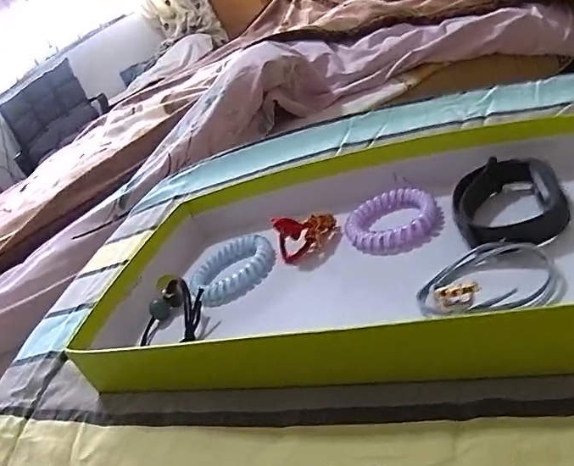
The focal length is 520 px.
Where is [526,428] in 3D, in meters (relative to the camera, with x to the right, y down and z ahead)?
(0.077, 0.062, 0.147)

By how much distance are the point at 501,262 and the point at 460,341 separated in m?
0.07

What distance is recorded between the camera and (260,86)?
0.87 meters

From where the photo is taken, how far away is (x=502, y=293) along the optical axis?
0.20 metres

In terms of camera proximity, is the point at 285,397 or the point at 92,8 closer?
the point at 285,397

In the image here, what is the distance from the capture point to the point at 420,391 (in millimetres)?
181

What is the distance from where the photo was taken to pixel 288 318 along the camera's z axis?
25.2cm

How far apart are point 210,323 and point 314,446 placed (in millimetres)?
116

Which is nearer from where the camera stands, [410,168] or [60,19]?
[410,168]

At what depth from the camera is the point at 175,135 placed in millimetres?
855

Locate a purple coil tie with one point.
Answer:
(394,219)

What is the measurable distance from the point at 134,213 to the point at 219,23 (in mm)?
2608

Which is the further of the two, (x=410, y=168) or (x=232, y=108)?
(x=232, y=108)

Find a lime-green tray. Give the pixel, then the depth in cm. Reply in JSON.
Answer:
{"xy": [369, 354], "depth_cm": 18.2}

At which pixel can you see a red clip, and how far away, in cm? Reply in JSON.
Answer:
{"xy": [305, 235], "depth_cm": 29.3}

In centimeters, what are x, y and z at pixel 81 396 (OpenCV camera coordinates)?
(-12.8, 9.0, 28.8)

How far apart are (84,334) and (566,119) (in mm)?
293

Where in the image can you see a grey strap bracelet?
(492, 286)

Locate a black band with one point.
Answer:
[513, 202]

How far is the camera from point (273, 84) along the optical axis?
0.89 metres

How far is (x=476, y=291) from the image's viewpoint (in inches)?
7.67

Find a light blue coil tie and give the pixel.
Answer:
(233, 269)

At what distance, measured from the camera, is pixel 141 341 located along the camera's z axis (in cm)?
30.8
